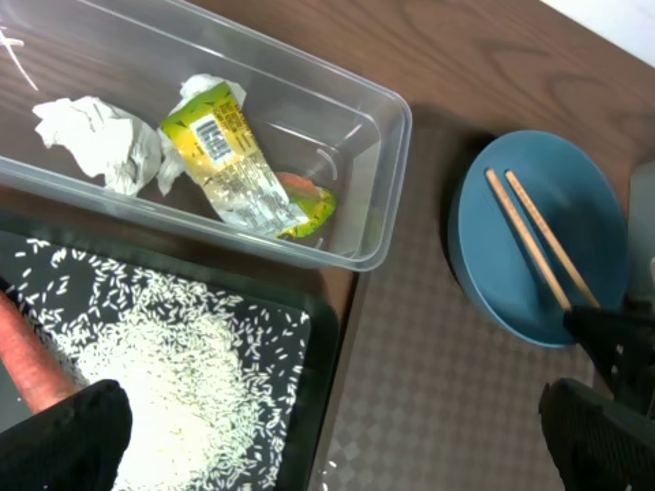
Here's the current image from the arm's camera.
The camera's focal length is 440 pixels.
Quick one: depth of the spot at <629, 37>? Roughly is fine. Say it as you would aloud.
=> fifty-five centimetres
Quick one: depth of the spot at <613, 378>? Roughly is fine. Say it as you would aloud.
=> thirty-three centimetres
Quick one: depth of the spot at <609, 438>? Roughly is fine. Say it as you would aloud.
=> seven centimetres
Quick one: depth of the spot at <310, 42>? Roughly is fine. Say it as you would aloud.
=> forty-one centimetres
